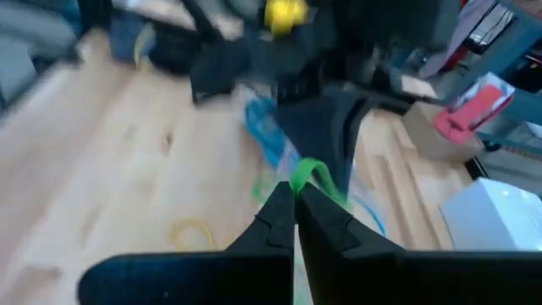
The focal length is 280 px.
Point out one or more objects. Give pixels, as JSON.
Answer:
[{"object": "green band", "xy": [298, 181]}]

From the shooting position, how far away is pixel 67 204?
0.277 metres

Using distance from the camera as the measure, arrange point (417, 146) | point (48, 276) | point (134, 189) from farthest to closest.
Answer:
point (417, 146)
point (134, 189)
point (48, 276)

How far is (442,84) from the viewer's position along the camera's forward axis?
9.300 feet

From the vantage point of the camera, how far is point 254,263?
0.035 metres

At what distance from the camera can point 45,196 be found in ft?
0.907

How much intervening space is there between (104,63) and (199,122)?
0.589 feet

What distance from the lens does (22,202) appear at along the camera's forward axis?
0.266 m

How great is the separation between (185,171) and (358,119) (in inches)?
9.06

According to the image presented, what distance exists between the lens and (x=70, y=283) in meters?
0.237

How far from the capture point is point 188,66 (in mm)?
446

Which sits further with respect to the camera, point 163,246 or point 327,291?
point 163,246

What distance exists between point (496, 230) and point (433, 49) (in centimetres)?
32.3

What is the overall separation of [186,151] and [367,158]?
0.294m

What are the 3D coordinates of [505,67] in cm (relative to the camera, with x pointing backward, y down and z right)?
(-104.0, -32.0, 89.4)

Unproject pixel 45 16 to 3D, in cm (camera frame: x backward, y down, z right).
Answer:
(-45.3, -22.4, -37.3)

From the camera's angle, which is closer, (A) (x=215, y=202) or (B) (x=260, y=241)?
(B) (x=260, y=241)

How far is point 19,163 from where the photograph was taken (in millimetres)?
290
